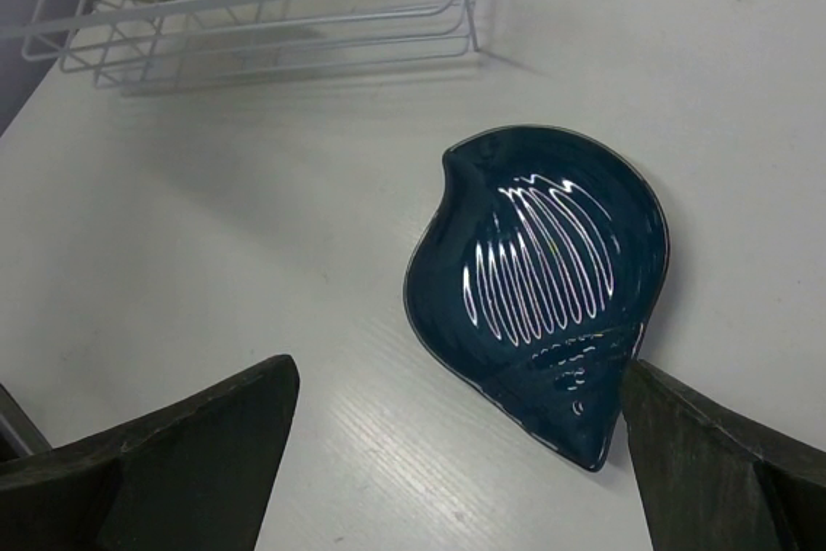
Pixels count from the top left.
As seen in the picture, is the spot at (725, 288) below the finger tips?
No.
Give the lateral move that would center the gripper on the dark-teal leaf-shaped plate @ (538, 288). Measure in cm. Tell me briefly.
Estimate: 4.0 cm right.
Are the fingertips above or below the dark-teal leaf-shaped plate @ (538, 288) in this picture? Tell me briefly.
The fingertips appear below the dark-teal leaf-shaped plate @ (538, 288) in the picture.
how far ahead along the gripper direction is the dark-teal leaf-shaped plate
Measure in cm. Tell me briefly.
Roughly 13.7 cm ahead of the tips.
